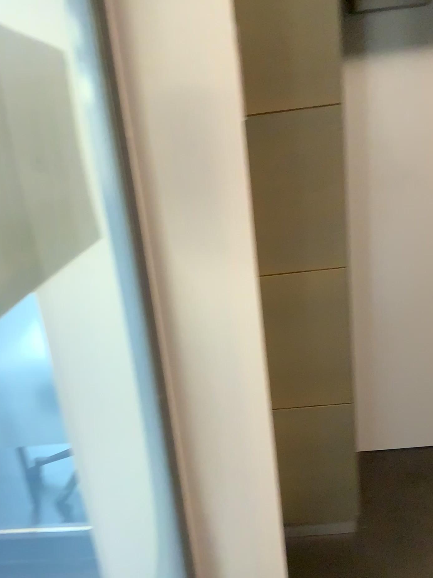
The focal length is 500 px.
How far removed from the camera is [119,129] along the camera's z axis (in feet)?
3.70

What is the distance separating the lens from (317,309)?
1.69 meters

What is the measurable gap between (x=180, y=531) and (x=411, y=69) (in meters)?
1.84

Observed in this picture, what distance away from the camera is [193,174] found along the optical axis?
1.15m

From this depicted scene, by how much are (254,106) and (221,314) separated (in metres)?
0.61

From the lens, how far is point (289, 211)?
160 centimetres

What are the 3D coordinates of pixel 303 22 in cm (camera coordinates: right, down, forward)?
(25, -78, 144)

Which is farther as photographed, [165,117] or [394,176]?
[394,176]

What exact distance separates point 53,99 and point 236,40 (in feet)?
1.41

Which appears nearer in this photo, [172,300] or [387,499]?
[172,300]

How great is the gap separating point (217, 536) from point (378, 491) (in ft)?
3.22

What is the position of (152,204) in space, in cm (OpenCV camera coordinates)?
(-15, -20, 117)

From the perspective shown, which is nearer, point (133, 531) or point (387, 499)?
point (133, 531)

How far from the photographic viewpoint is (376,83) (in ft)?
6.35

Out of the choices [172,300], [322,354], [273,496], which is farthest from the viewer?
[322,354]

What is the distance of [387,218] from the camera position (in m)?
2.10

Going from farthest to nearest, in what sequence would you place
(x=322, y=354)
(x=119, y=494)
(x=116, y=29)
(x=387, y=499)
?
(x=387, y=499), (x=322, y=354), (x=116, y=29), (x=119, y=494)

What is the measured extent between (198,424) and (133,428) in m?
0.58

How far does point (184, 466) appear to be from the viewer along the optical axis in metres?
1.40

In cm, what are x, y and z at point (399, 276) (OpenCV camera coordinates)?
(79, -5, 216)

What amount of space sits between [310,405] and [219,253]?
838mm

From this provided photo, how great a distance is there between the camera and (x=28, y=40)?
0.82 m

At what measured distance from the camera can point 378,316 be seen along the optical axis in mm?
2236
